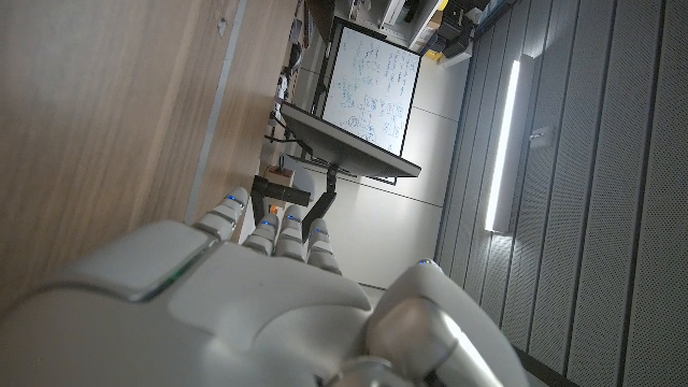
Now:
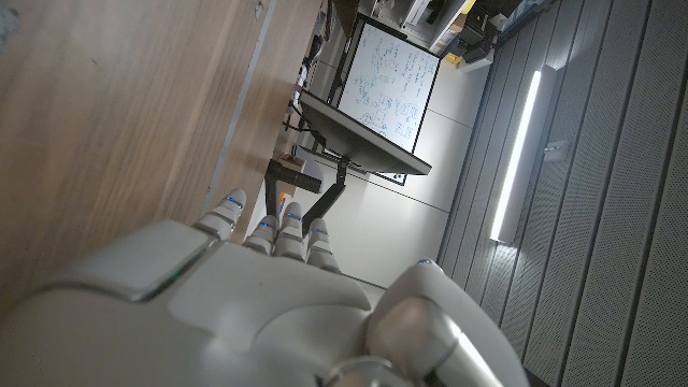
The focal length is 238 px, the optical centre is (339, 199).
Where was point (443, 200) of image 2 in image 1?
[435, 195]
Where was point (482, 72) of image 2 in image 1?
[462, 66]
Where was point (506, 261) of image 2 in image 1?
[503, 251]
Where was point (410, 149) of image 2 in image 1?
[398, 150]
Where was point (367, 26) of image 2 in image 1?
[345, 29]
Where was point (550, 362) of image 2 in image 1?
[554, 353]
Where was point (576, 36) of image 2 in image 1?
[550, 23]
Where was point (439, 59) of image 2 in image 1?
[419, 57]
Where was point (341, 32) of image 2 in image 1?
[320, 38]
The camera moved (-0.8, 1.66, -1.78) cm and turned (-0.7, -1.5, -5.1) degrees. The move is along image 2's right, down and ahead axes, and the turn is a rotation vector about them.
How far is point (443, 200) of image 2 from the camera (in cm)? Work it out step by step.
Same point in image 1: (435, 195)
Lens distortion: small
Corrected for the turn = (435, 195) rotated by (0.7, 1.5, 5.1) degrees = (442, 201)
Disparity in x = 442 − 443 = -1 px, too small to triangulate
Depth by eye ≈ 247.3 cm
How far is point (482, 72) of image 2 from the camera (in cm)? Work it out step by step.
Same point in image 1: (462, 66)
Lens distortion: small, but non-square pixels can throw off triangulation
Depth by eye ≈ 251.7 cm
